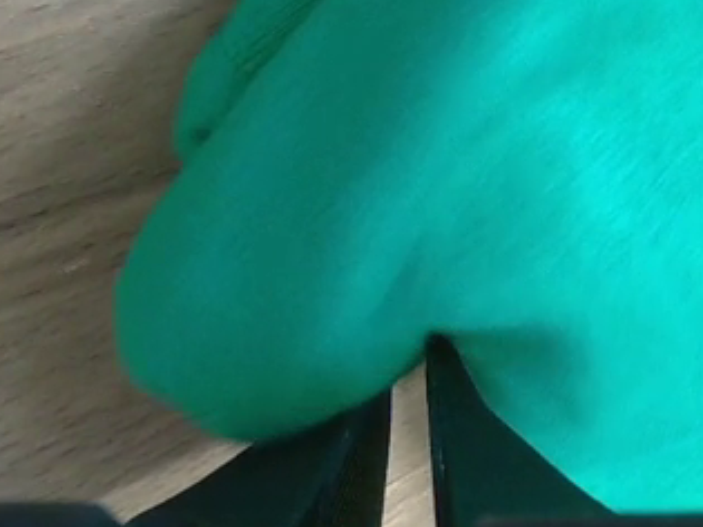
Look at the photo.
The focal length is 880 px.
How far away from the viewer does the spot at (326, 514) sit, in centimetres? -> about 8.3 cm
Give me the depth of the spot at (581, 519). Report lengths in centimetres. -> about 3.3 cm
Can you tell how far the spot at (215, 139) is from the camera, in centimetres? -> about 10.3 cm
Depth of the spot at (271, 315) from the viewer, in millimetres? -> about 105 mm
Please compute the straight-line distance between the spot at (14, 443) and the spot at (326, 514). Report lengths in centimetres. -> about 6.4 cm
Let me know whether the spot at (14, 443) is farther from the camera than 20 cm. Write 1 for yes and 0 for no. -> 0
